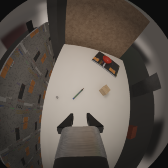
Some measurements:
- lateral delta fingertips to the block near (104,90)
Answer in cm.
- 15.5 centimeters right
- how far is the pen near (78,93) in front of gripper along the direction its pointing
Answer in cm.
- 22.1 centimeters
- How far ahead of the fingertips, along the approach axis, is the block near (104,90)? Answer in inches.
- 8.5 inches
